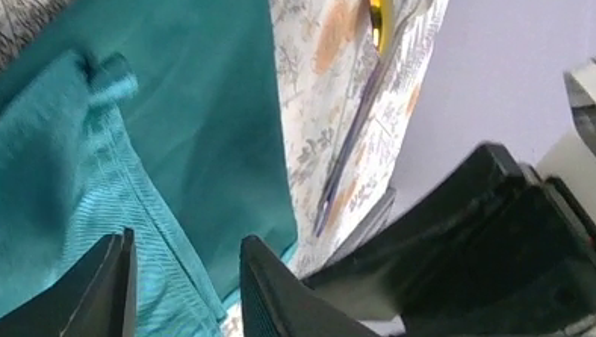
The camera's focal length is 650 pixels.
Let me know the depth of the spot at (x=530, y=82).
Roughly 77.6 centimetres.
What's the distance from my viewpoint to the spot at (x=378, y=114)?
Roughly 59.5 centimetres.
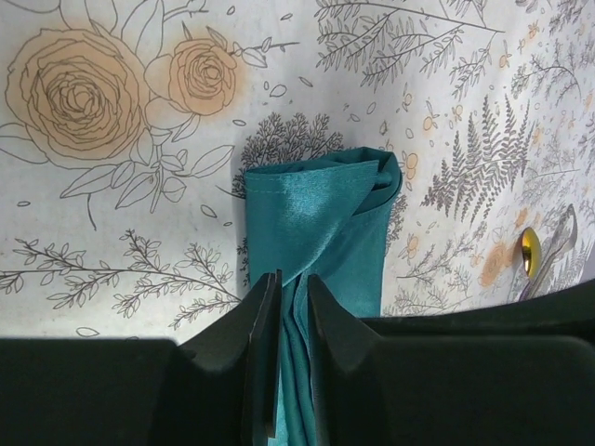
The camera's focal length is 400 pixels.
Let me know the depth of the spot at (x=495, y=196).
Roughly 33.3 centimetres.
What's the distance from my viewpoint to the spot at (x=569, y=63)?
Roughly 34.7 centimetres.
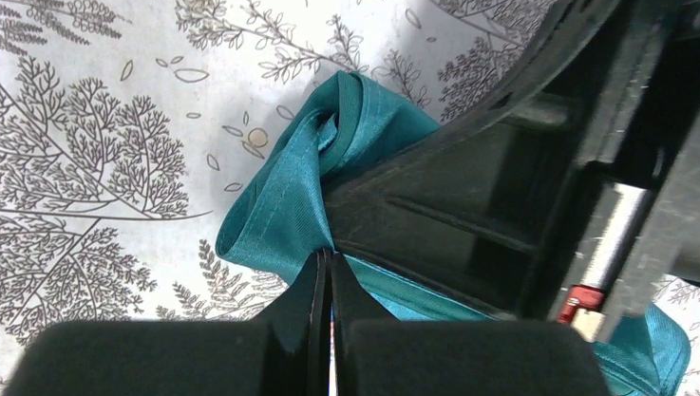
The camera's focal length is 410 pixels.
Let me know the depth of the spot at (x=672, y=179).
Roughly 10.0 centimetres.
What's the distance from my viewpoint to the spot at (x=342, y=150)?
Roughly 14.6 centimetres.
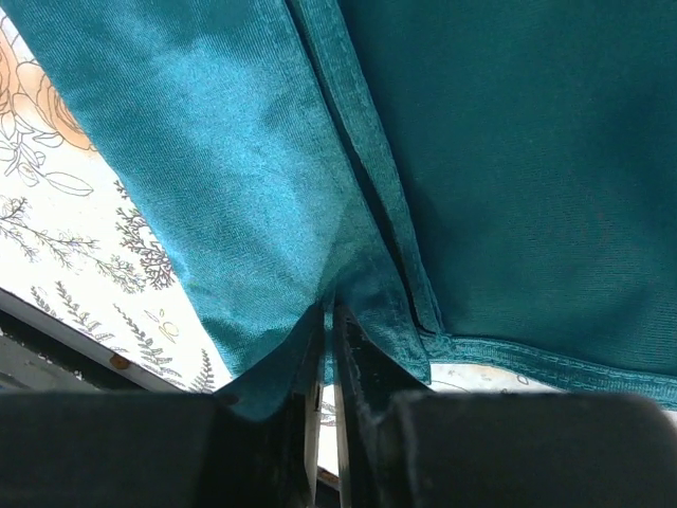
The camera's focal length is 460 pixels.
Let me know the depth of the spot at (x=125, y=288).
Roughly 18.3 centimetres.
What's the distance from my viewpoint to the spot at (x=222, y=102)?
Roughly 12.0 centimetres.
